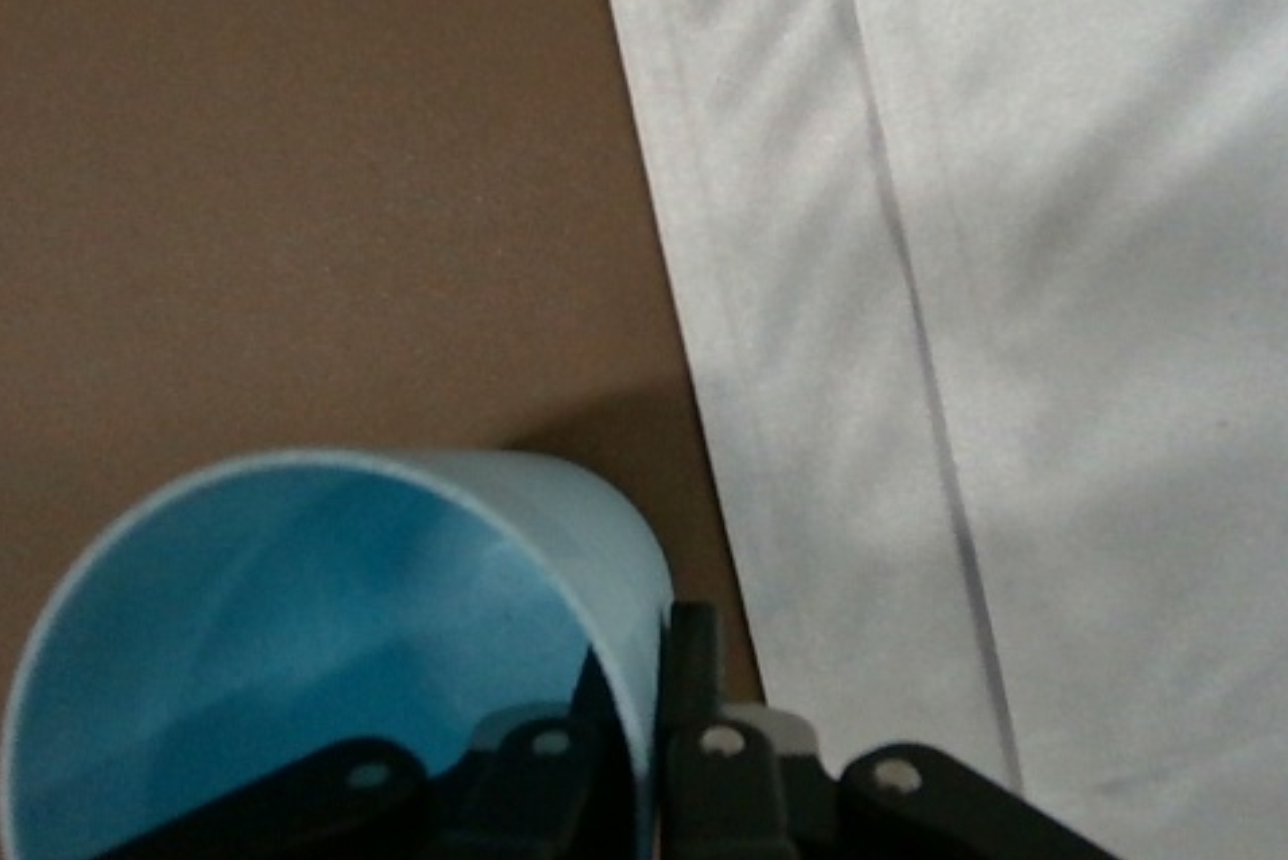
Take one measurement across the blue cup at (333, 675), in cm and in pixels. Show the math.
Real size ≈ 7.9 cm
Edge pixels: (26, 653), (653, 698)
Apparent size = √((653 − 26)² + (698 − 653)²) = 629 px
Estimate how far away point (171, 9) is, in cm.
19.5
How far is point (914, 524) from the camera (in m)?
0.193
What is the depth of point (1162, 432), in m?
0.191
